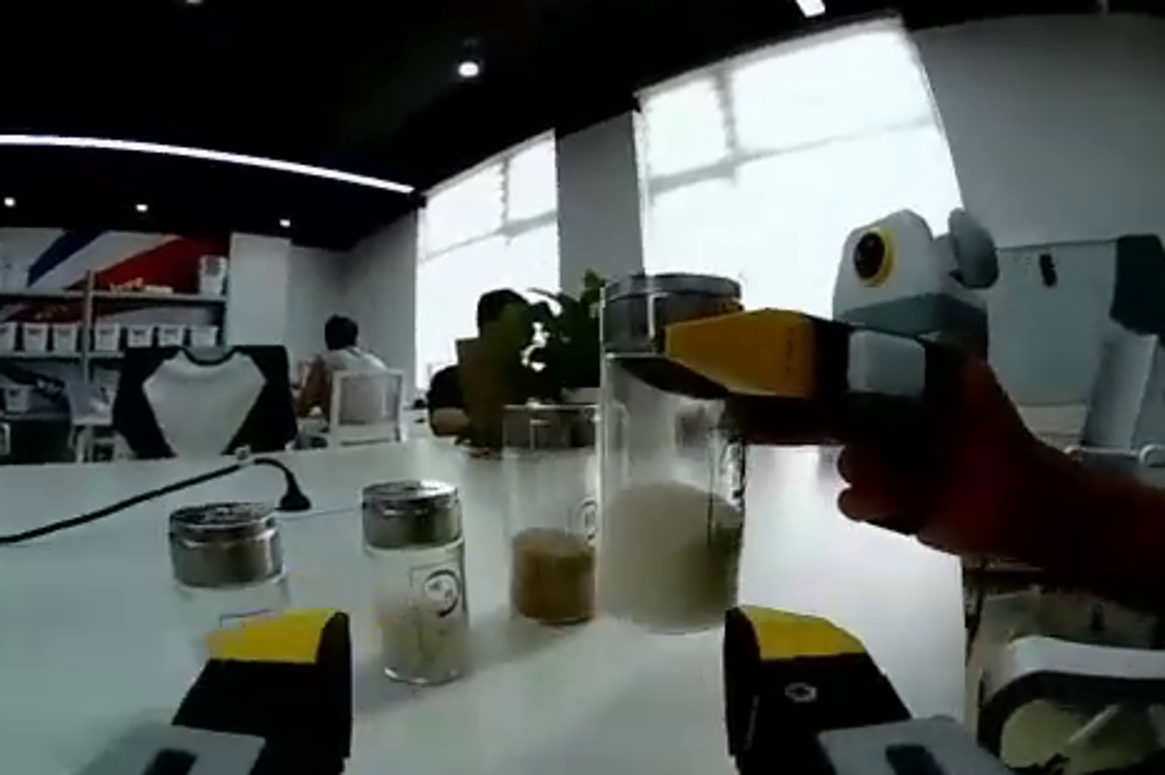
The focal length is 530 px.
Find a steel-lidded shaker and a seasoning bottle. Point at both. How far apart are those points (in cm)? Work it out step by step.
Steel-lidded shaker: at (671, 463), depth: about 16.1 cm
Seasoning bottle: at (411, 513), depth: about 20.5 cm
Gap in the image plane: about 9.8 cm
Depth gap = 20.5 - 16.1 = 4.4 cm
Distance = sqrt(gap in the image plane^2 + depth gap^2) = sqrt(9.8^2 + 4.4^2) = 10.7 cm
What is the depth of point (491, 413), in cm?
113.6
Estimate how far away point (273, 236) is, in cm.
470.7
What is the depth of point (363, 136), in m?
3.573
